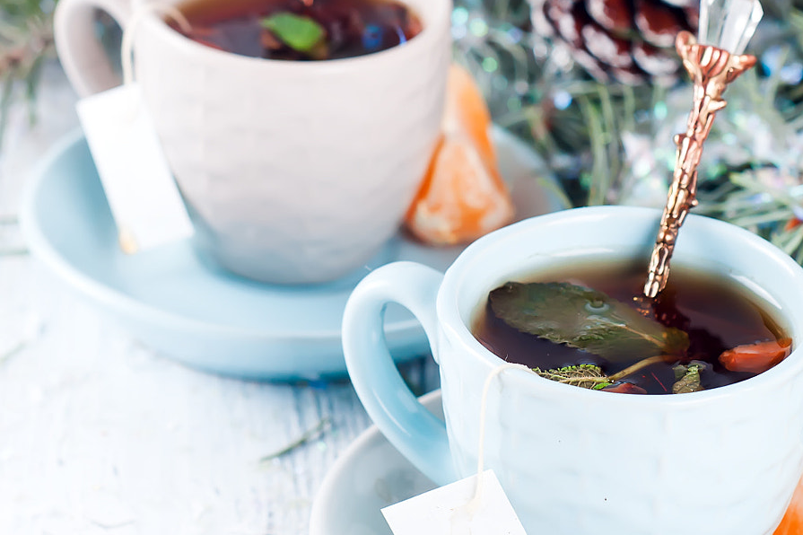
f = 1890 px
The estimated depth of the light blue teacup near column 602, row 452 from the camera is 38.8 cm.
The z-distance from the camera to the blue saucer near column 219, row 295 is 51.9 cm.
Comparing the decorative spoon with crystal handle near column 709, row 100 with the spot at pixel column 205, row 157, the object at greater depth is the spot at pixel column 205, row 157.
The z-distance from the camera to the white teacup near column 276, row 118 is 48.9 cm.
